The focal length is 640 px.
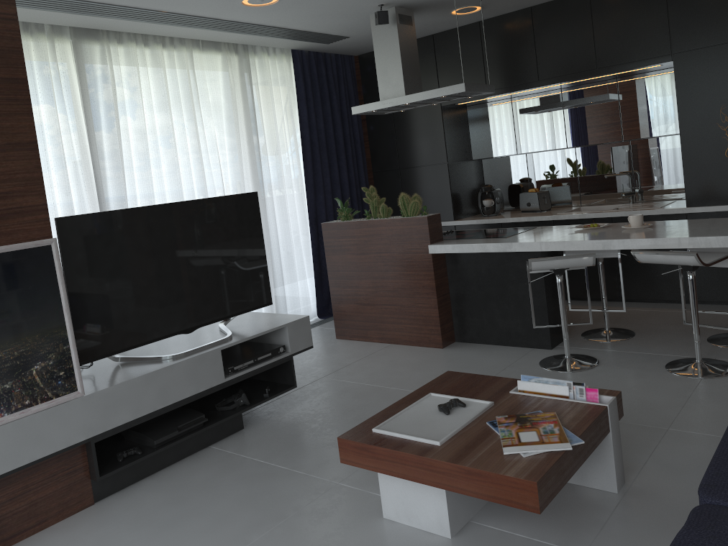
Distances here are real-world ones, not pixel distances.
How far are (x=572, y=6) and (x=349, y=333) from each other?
127 inches

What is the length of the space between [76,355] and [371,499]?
1409 mm

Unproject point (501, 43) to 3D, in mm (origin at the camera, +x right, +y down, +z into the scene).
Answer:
(1215, -2019, 5450)

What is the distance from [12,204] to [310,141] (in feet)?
11.8

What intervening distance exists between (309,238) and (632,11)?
132 inches

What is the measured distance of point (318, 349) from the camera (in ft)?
16.5

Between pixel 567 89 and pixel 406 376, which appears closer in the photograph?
pixel 406 376

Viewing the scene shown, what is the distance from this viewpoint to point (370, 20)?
16.5 feet

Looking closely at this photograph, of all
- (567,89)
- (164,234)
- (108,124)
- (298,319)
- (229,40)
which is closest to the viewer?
(164,234)

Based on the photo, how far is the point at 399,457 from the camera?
2283 millimetres

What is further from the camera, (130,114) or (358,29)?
(358,29)

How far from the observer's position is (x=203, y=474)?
310cm

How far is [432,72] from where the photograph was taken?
19.5ft

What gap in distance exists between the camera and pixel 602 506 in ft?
7.93

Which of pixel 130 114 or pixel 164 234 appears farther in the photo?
pixel 130 114

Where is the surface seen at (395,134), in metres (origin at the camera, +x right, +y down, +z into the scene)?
(0.32, -1.40, 6.36)

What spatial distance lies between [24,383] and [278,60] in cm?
398

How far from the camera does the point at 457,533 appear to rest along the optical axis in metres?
2.36

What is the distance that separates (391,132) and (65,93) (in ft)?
10.3

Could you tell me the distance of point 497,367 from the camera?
4079 mm

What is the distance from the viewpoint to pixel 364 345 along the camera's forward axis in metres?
4.99

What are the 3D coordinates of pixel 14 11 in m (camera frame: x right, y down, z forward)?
(-1.48, -1.11, 2.60)

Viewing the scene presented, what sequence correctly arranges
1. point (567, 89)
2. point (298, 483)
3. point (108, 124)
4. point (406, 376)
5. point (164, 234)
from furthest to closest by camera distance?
1. point (567, 89)
2. point (108, 124)
3. point (406, 376)
4. point (164, 234)
5. point (298, 483)
